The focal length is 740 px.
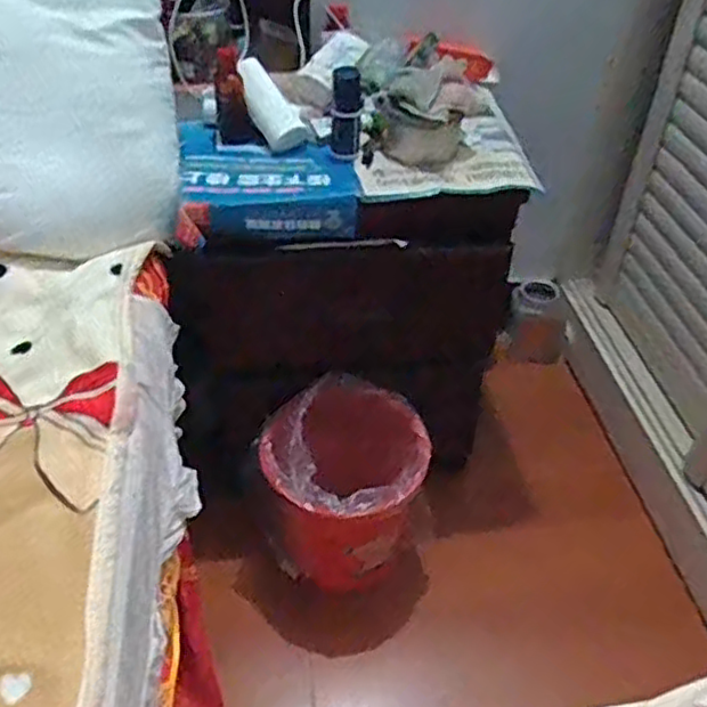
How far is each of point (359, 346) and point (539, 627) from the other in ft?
1.789

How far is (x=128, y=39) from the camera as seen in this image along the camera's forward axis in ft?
2.811

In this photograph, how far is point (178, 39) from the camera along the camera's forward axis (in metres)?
1.012

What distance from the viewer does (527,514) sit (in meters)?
1.222

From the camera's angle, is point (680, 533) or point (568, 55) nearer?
point (680, 533)

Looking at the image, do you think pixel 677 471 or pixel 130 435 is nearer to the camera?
pixel 130 435

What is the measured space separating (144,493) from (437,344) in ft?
1.648

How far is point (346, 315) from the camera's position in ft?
3.411

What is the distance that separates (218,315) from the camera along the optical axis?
41.87 inches

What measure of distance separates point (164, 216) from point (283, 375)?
0.302 m

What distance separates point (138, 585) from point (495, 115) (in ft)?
2.608

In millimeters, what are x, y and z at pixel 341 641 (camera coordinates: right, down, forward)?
(-19, 449, 1159)

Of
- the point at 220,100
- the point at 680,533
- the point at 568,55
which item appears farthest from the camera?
the point at 568,55

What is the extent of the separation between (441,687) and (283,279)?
2.233 feet

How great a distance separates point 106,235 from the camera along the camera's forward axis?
0.886m

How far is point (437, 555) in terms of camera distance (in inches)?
47.36

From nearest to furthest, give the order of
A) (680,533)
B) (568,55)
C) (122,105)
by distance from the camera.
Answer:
(122,105)
(680,533)
(568,55)

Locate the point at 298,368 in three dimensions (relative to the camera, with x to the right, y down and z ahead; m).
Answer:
(-0.081, 0.023, 1.093)

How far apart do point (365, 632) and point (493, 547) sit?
244mm

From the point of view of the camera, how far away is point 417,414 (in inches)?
42.81

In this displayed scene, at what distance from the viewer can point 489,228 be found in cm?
96.6

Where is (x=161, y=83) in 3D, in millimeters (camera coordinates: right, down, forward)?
(-232, -325, 896)

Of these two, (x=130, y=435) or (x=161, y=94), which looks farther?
(x=161, y=94)
